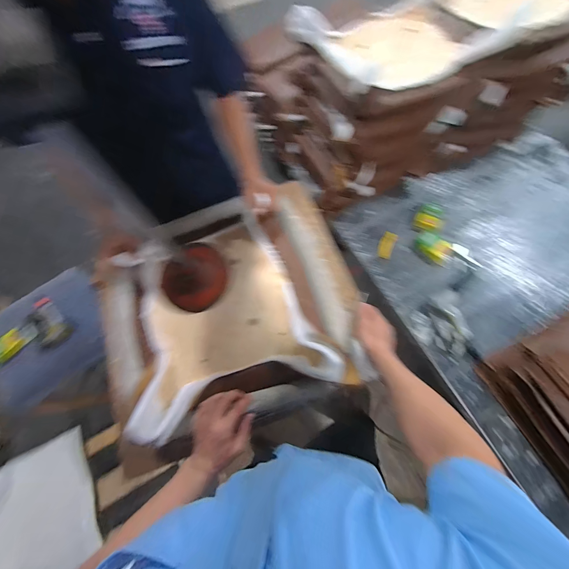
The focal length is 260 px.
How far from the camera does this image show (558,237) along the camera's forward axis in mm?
995

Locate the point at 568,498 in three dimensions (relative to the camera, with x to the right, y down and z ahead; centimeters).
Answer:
(80.1, 60.3, 73.0)

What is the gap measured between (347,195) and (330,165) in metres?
0.13

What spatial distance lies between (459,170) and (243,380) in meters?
1.24

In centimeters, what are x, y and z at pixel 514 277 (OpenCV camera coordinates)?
(86.2, -2.5, 97.3)

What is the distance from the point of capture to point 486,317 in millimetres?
910

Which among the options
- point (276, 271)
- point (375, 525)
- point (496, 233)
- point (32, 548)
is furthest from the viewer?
point (32, 548)

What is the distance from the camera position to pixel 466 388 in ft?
2.82

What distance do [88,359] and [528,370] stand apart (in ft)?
5.04

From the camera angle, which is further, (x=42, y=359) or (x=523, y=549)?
(x=42, y=359)

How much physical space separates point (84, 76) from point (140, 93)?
0.387 feet

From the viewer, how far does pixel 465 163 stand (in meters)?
1.27

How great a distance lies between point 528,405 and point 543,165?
1.04 m

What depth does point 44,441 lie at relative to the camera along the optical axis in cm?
147.1

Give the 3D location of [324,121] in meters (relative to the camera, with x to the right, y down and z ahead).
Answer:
(0.144, -0.583, 0.930)

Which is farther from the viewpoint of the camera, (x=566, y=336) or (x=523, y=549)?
(x=566, y=336)

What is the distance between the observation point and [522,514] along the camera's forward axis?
0.778ft

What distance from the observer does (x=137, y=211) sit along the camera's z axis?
71.6 cm

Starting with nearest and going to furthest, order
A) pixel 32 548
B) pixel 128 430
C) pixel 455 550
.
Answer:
pixel 455 550 → pixel 128 430 → pixel 32 548

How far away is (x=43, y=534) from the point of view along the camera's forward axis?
1315mm

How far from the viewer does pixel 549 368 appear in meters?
0.66

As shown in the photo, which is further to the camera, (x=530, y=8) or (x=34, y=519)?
(x=34, y=519)

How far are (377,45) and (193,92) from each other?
60.9 cm
